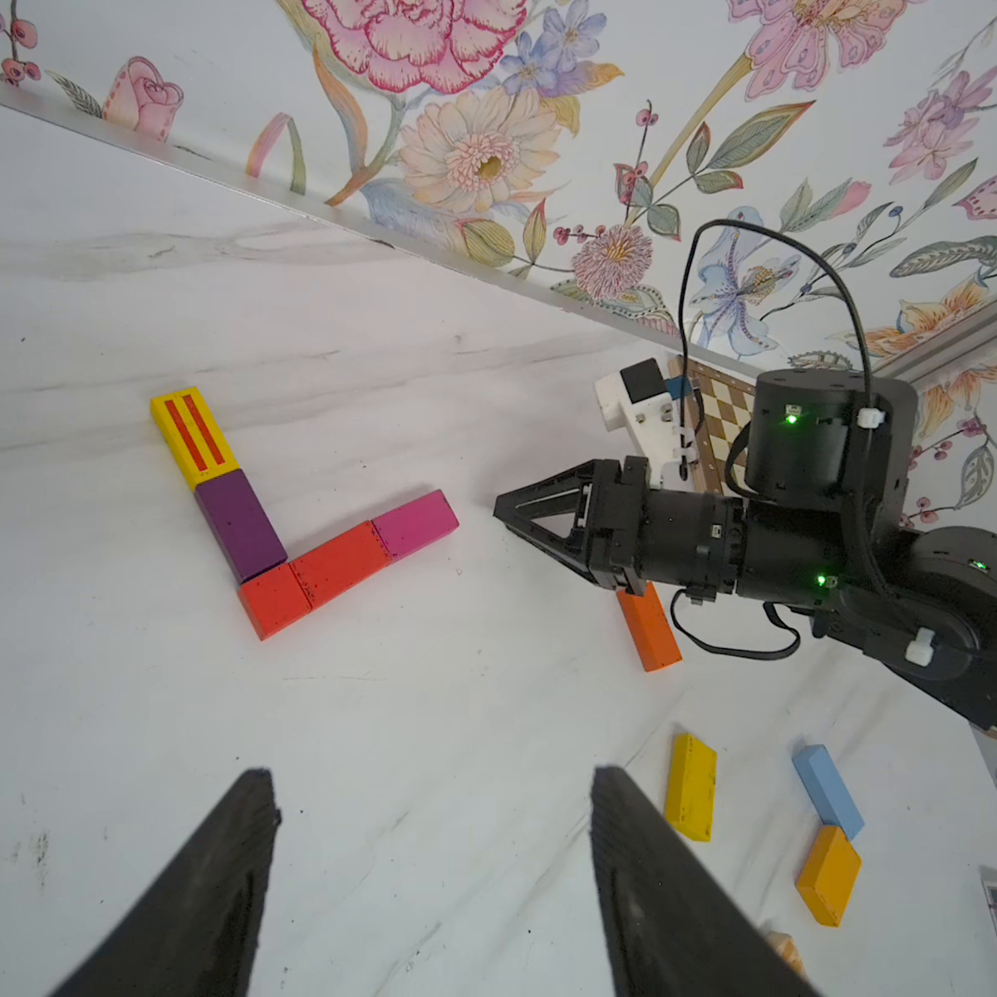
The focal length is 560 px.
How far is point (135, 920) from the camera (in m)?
0.064
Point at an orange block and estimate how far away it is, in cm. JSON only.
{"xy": [650, 621], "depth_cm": 43.3}
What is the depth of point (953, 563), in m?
0.256
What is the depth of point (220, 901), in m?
0.072
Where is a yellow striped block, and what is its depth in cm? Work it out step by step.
Position in the image: (201, 451)
Endpoints: (172, 395), (215, 478)
Size in the image = √((215 - 172)² + (478 - 395)²) = 93 px
Real size ≈ 5.5 cm
Distance from the camera = focal length × real size / size in the image = 560 × 5.5 / 93 = 33.1 cm
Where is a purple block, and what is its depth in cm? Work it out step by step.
Position in the image: (251, 545)
Endpoints: (216, 477), (264, 571)
Size in the image = √((264 - 216)² + (571 - 477)²) = 106 px
Real size ≈ 6.0 cm
Distance from the camera = focal length × real size / size in the image = 560 × 6.0 / 106 = 31.7 cm
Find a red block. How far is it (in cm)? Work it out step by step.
Position in the image: (351, 555)
Endpoints: (302, 586), (380, 541)
Size in the image = √((380 - 302)² + (586 - 541)²) = 90 px
Real size ≈ 5.6 cm
Distance from the camera = focal length × real size / size in the image = 560 × 5.6 / 90 = 34.8 cm
